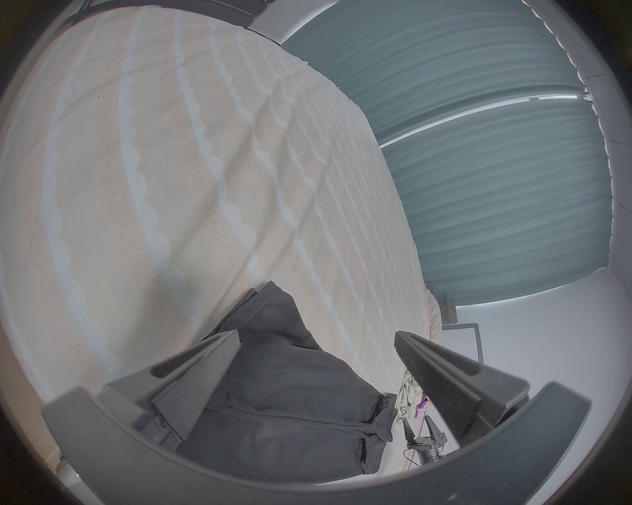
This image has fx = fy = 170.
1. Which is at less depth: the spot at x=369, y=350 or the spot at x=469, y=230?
The spot at x=369, y=350.
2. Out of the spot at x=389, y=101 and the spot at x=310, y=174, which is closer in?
The spot at x=310, y=174.
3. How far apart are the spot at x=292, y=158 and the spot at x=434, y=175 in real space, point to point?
55.9 in.
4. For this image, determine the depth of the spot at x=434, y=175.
45.0 in.
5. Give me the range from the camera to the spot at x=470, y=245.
47.8 in.
